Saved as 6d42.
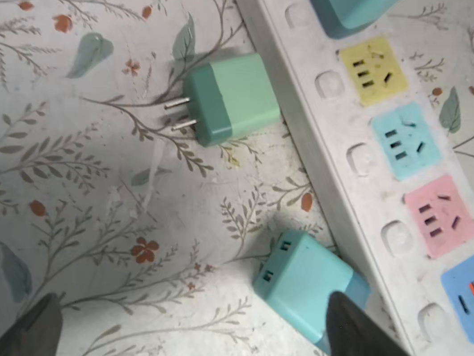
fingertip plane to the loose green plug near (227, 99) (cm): 9
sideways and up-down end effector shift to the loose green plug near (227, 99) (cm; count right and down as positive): (2, -3)
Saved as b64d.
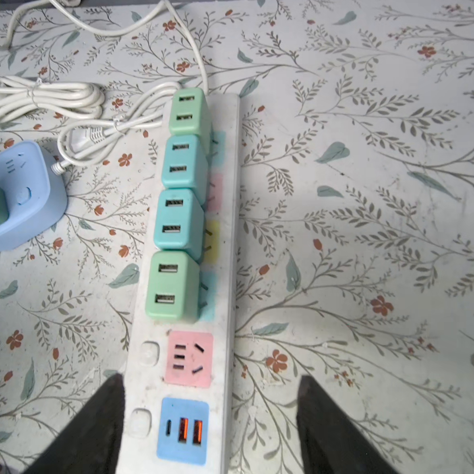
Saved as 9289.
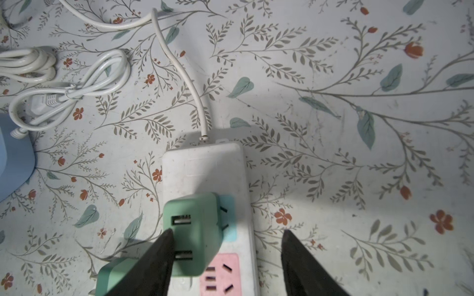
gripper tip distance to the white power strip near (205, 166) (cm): 7
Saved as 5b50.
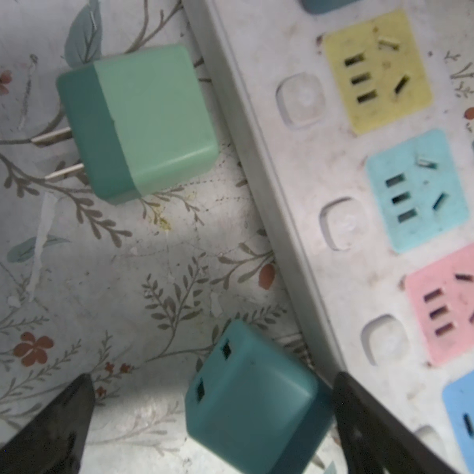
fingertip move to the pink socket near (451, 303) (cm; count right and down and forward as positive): (9, -2, 2)
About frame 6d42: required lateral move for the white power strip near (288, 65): right
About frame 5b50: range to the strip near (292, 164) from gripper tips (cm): 8
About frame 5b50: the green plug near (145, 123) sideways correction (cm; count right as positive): -2
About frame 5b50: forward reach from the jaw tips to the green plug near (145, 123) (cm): 3
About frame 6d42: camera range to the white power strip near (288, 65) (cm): 17
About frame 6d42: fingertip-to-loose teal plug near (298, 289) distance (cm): 8
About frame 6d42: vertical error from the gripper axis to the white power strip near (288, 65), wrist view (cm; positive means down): -4
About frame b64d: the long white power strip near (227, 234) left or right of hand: right
